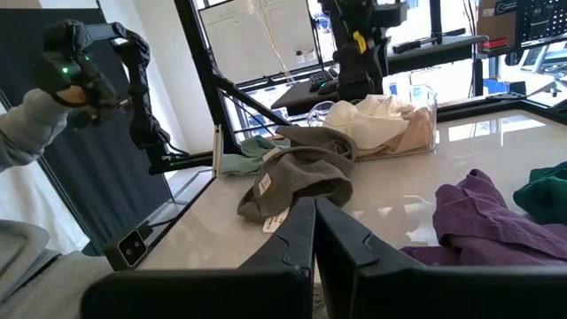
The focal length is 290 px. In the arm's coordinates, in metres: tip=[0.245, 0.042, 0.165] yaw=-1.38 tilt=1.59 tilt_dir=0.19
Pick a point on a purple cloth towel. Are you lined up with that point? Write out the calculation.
Purple cloth towel: at (487, 236)
Going straight down, the gripper lands: below the picture
Error right in the picture ≈ 0.131 m
Error up in the picture ≈ 0.106 m
Picture right, in the arm's axes = (cos(yaw), sin(yaw)) = (cos(-1.38), sin(-1.38)) = (0.190, -0.982)
Picture up, in the arm's axes = (-sin(yaw), cos(yaw)) = (0.982, 0.190)
Move = error right × picture right + error up × picture up = 0.131 × (0.190, -0.982) + 0.106 × (0.982, 0.190) = (0.129, -0.109) m
Target = tip + move = (0.245, 0.042) + (0.129, -0.109) = (0.374, -0.067) m
Length of the move = √(0.129² + (-0.109)²) = 0.169 m
Lined up (within 0.02 m)? 0.169 ≥ 0.02, so no
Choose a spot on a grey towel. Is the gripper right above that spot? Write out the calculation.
Grey towel: at (307, 169)
Going straight down, the gripper lands: below the picture
Error right in the picture ≈ -0.007 m
Error up in the picture ≈ 0.327 m
Picture right, in the arm's axes = (cos(yaw), sin(yaw)) = (cos(-1.38), sin(-1.38)) = (0.190, -0.982)
Picture up, in the arm's axes = (-sin(yaw), cos(yaw)) = (0.982, 0.190)
Move = error right × picture right + error up × picture up = -0.007 × (0.190, -0.982) + 0.327 × (0.982, 0.190) = (0.320, 0.069) m
Target = tip + move = (0.245, 0.042) + (0.320, 0.069) = (0.565, 0.111) m
Length of the move = √(0.320² + 0.069²) = 0.327 m
Lined up (within 0.02 m)? 0.327 ≥ 0.02, so no
